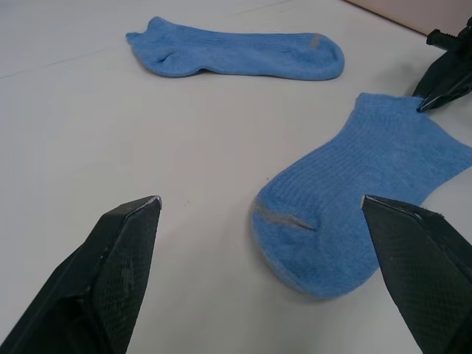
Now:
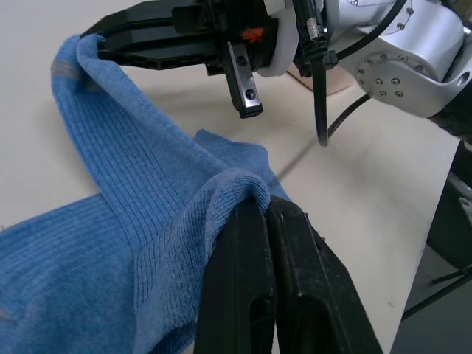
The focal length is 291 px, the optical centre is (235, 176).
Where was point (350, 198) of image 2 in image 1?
out of view
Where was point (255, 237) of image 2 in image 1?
on the gripper
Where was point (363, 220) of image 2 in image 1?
out of view
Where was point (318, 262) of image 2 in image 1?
on the gripper
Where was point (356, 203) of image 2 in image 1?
out of view
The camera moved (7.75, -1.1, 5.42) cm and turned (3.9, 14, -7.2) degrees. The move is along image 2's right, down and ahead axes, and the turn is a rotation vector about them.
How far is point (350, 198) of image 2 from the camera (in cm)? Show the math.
In image 1: out of view, so can't triangulate
Estimated depth ≈ 28.1 cm
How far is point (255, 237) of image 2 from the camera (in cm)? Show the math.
In image 1: it moves with the camera, so can't triangulate
Estimated depth ≈ 6.8 cm
